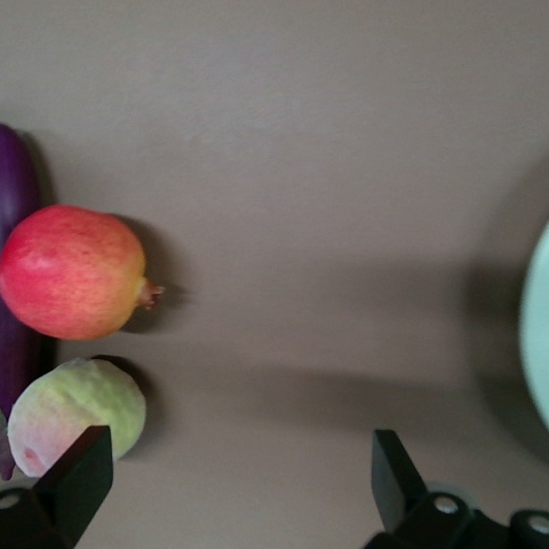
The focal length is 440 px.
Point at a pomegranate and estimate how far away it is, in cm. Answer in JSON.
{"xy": [70, 279], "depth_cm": 22.1}
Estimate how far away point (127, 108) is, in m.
0.270
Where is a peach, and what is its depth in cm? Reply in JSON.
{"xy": [82, 394], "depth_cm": 25.6}
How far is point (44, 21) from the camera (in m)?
0.269
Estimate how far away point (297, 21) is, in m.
0.243
